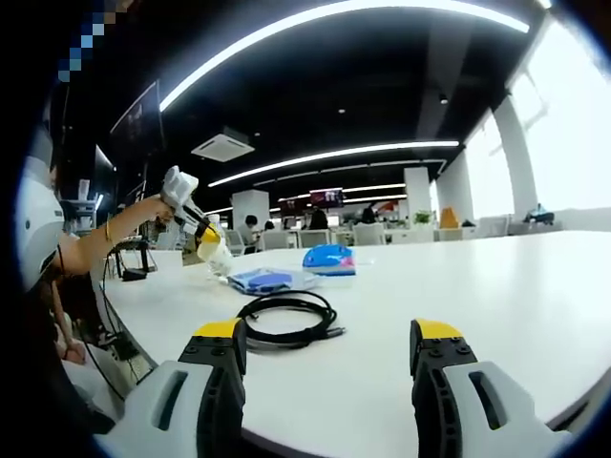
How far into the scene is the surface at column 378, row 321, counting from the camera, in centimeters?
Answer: 22.5 cm.
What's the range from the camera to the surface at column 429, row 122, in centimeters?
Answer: The camera is 303.8 cm from the surface at column 429, row 122.
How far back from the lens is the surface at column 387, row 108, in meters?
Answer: Maybe 2.787 m.
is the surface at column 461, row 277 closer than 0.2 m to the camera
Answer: No
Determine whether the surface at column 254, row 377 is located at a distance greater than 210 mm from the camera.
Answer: No
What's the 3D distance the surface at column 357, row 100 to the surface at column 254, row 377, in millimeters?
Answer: They're about 3365 mm apart.
